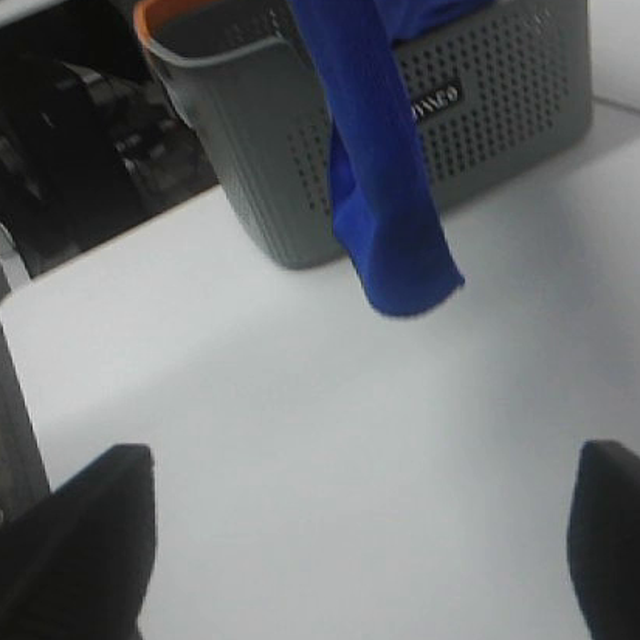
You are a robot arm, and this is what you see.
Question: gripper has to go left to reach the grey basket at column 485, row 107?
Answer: no

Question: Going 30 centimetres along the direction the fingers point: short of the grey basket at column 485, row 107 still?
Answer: yes

